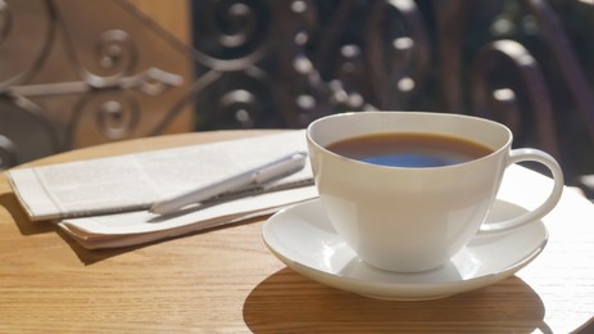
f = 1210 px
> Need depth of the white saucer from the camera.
The camera is separated from the white saucer by 636 mm.
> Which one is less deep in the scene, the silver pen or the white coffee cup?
Measured from the camera, the closer of the silver pen and the white coffee cup is the white coffee cup.
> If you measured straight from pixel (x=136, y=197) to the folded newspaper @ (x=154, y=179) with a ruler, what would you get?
Measured point to point, pixel (x=136, y=197) and the folded newspaper @ (x=154, y=179) are 41 mm apart.
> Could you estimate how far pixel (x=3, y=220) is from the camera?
The range from the camera to pixel (x=3, y=220) is 772 mm.
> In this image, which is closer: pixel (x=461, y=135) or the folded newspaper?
Of pixel (x=461, y=135) and the folded newspaper, nearest the camera position is pixel (x=461, y=135).
